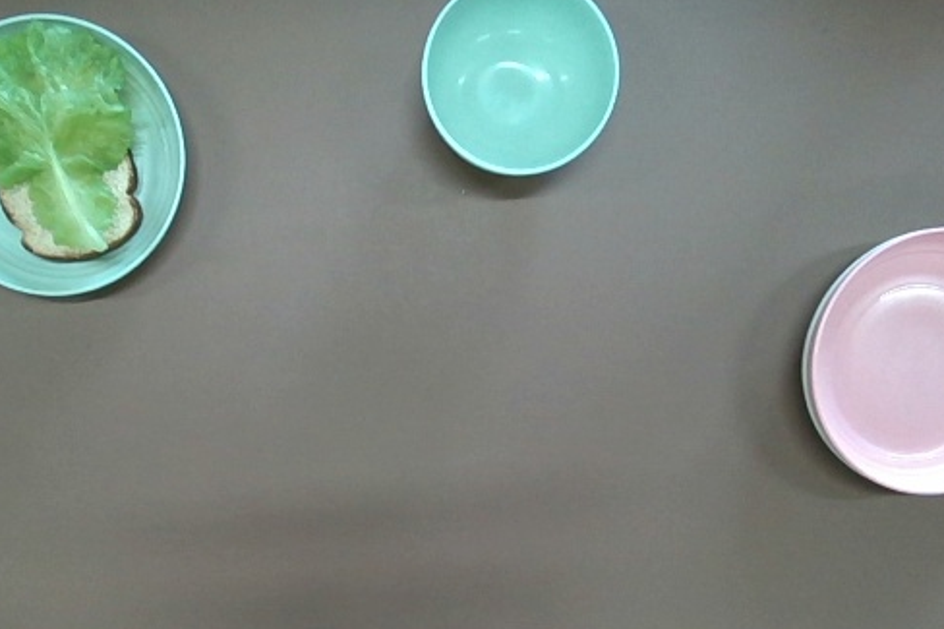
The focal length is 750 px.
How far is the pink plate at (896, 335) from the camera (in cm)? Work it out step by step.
Physical size ~ 18.3 cm
Edges: (893, 240), (893, 488)
Size in pixels = 488 - 240 = 248 px
Distance = focal length * physical size / size in pixels = 750 * 18.3 / 248 = 55.3 cm
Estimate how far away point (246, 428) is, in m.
0.585
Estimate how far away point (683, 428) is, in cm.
58.2
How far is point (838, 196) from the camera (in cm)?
56.2
